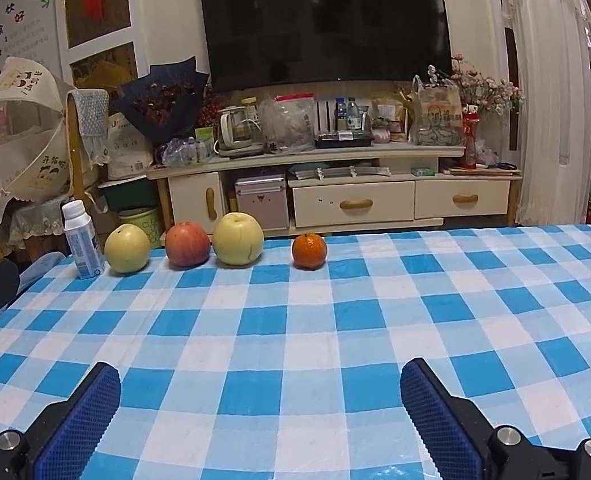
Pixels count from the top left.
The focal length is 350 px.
Between the point at (144,435) and the point at (425,12), the one that lies farther from the camera is the point at (425,12).
Seen from the camera, the point at (523,289) lies at a depth of 1.3 feet.
Of the two, the point at (21,179) and the point at (149,106), the one nearest the camera is the point at (21,179).
Seen from the camera, the point at (417,73) lies at a depth of 5.1 feet.
The distance between the lens and the point at (368,161) is 5.1 feet.
The straight-line distance between the point at (21,179) and the point at (144,435) is 4.5 feet.
The distance from the point at (425,12) to the point at (149,106) is 4.7 feet.
